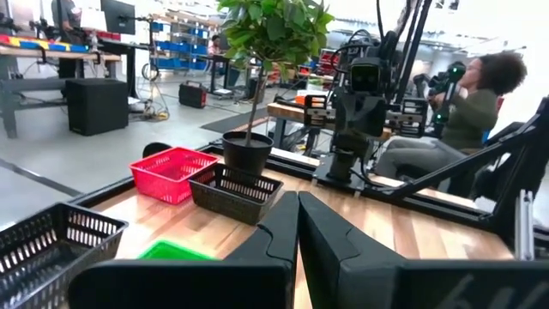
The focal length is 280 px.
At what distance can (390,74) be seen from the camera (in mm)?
441

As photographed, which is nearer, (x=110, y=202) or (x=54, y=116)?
(x=110, y=202)

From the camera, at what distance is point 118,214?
0.477m

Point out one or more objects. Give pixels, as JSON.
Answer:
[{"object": "person", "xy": [471, 112]}]

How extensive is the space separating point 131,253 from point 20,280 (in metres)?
0.119

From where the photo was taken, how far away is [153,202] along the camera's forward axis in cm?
52.9

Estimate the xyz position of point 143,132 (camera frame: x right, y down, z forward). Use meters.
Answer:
(-1.607, -0.293, 3.347)

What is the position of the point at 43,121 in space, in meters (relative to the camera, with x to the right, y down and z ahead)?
(-2.646, -0.401, 3.116)

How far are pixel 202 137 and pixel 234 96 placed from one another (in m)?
2.517

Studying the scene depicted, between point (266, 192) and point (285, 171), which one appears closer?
point (266, 192)

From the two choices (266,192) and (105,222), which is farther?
(266,192)

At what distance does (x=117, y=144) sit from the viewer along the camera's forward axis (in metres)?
2.877

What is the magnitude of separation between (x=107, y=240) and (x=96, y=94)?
316.4cm

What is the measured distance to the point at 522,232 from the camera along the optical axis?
1.867 ft

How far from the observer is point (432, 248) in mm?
538

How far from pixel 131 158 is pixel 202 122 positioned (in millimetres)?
1635

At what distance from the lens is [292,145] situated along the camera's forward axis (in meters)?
2.268

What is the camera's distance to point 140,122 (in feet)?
12.085
